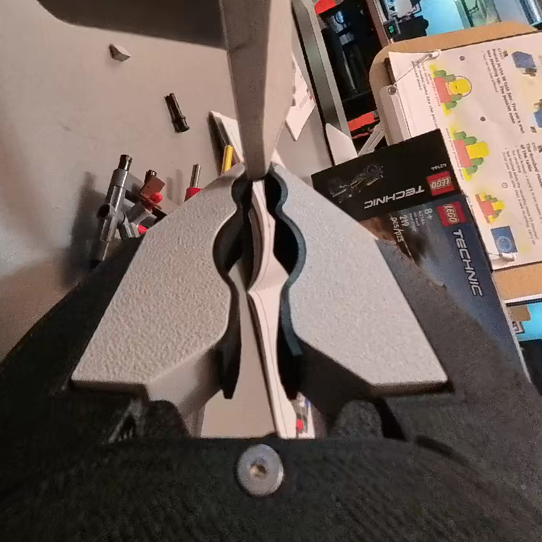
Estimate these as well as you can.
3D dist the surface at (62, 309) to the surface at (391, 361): 2.4 inches.
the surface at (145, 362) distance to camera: 2.8 inches.
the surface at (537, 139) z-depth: 18.2 inches.
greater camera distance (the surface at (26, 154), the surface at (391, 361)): The surface at (26, 154).
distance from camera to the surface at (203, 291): 3.2 inches.
